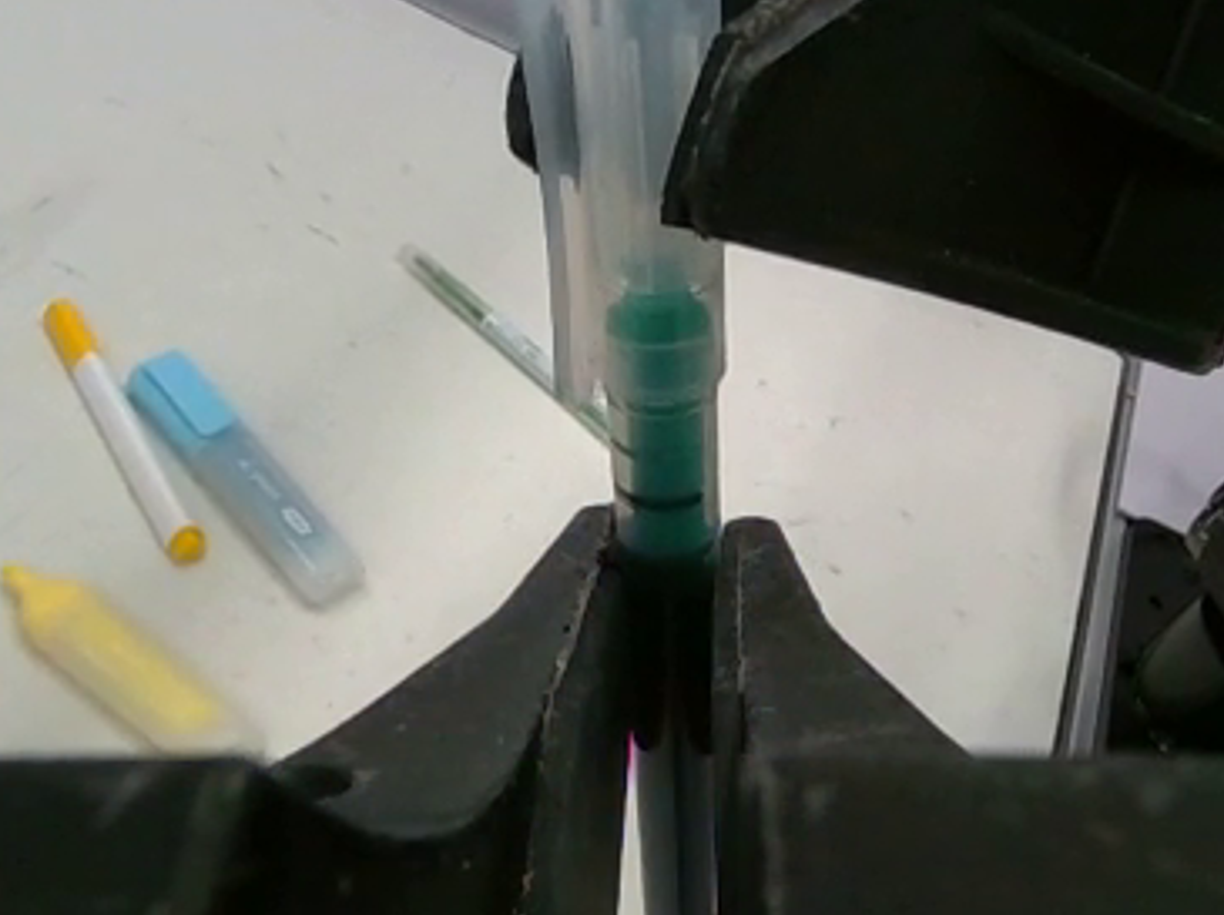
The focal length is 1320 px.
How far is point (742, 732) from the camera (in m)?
0.084
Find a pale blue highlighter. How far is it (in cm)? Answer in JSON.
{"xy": [212, 444], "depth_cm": 47.1}
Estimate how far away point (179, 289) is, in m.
0.529
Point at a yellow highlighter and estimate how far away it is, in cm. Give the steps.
Position in the image: (72, 628)
Opposite edges: (96, 703), (148, 637)
Span in the image = sqrt((148 - 96)**2 + (703 - 637)**2) = 84 px
Real span ~ 2.4 cm
Distance = focal length * real span / span in the image = 1320 * 2.4 / 84 = 37.7 cm
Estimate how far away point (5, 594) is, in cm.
42.1
